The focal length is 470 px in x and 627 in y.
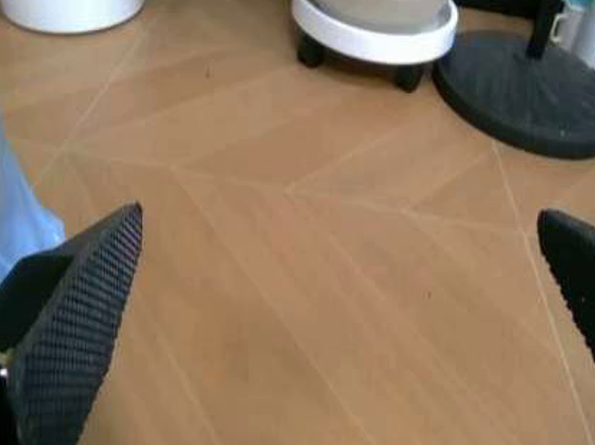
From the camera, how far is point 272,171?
0.828 m

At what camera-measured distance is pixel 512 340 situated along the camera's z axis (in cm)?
64.8

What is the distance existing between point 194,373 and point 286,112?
1.652ft

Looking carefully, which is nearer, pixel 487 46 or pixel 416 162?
pixel 416 162

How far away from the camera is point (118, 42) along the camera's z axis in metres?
1.076

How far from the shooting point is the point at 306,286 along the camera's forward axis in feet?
2.198

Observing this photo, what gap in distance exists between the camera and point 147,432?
516 mm

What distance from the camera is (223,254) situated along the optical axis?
2.275 ft

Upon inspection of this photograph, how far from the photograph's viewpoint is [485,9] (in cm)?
144.0

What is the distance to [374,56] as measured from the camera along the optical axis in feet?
3.221

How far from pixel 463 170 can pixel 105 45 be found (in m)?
0.813

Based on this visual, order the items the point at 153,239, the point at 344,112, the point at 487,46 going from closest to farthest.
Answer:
1. the point at 153,239
2. the point at 344,112
3. the point at 487,46

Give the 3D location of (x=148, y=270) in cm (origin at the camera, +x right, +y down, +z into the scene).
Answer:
(-21.1, 5.1, 65.6)

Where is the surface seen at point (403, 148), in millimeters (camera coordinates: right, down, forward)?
(207, -110, 914)

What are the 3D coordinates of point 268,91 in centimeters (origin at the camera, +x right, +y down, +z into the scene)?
(-6.4, -21.3, 99.9)

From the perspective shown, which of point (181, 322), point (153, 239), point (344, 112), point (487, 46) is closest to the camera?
point (181, 322)

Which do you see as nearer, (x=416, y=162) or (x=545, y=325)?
(x=545, y=325)

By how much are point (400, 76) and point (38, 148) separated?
753 mm

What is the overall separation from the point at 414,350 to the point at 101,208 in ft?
1.624

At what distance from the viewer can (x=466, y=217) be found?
803 mm

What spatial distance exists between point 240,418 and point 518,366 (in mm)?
371

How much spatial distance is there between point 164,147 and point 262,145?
0.179 m

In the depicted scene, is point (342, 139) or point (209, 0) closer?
point (342, 139)
